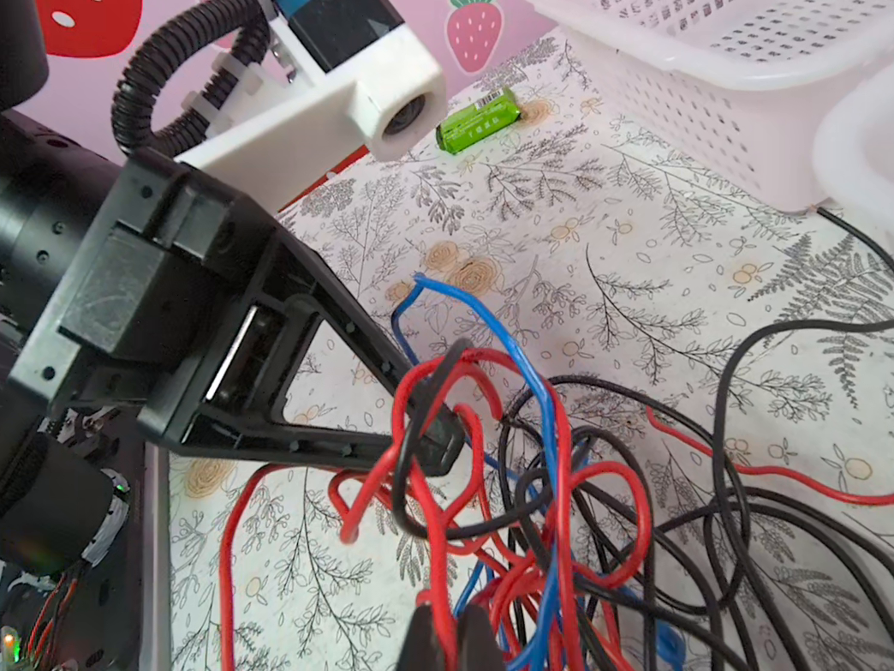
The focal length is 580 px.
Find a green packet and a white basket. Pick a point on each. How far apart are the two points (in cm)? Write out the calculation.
Green packet: at (475, 118), depth ≈ 49.1 cm
White basket: at (689, 114), depth ≈ 31.2 cm
Gap across the image ≈ 12.1 cm
Depth gap = 49.1 − 31.2 = 17.9 cm
Distance = √(gap across the image² + depth gap²) = √(12.1² + 17.9²) = 21.6 cm
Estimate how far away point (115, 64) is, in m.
0.51
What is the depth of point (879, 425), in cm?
22.6
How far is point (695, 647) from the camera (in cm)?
20.3
